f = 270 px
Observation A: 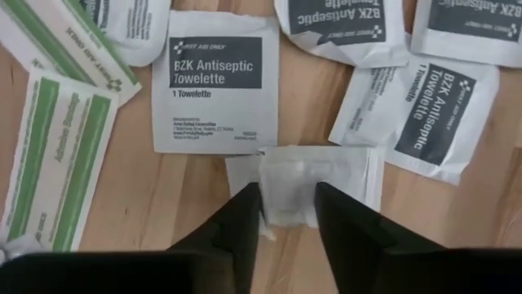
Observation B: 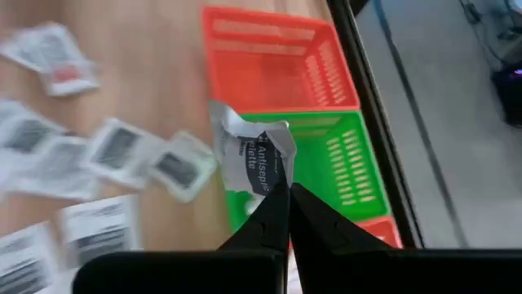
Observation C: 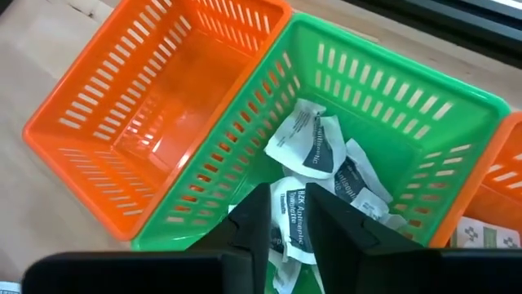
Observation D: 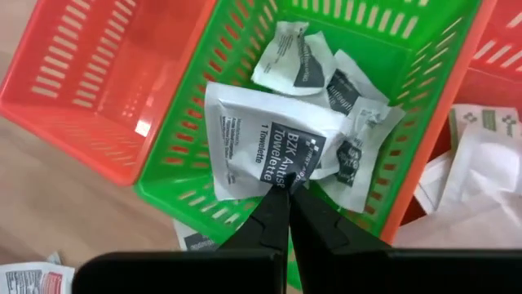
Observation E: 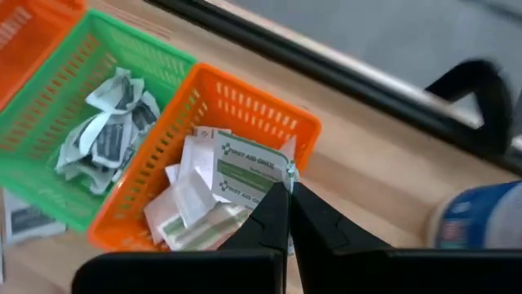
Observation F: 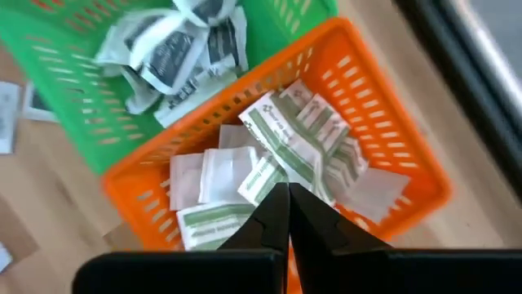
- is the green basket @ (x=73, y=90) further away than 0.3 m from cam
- No.
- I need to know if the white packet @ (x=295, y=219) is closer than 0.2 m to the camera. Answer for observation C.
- Yes.
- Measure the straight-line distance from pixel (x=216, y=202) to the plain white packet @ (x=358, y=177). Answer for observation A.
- distance from pixel (x=216, y=202) to the plain white packet @ (x=358, y=177) is roughly 0.059 m
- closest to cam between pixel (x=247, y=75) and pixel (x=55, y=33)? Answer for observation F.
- Out of pixel (x=247, y=75) and pixel (x=55, y=33), closest to the camera is pixel (x=247, y=75).
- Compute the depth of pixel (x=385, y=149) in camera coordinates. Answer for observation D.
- The camera sees pixel (x=385, y=149) at a depth of 0.130 m.
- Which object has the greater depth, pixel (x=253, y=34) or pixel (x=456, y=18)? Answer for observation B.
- Depth comparison of pixel (x=253, y=34) and pixel (x=456, y=18): the farther is pixel (x=456, y=18).
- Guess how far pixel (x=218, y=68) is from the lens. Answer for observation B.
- The camera sees pixel (x=218, y=68) at a depth of 0.294 m.
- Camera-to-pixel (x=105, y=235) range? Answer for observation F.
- Relative to the camera, pixel (x=105, y=235) sits at a depth of 0.199 m.
